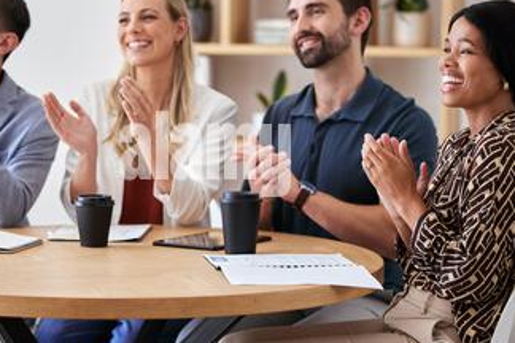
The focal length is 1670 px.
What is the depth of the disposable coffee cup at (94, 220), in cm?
354.4
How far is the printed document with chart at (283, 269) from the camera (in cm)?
327.6
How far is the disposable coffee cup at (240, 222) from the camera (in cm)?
344.4
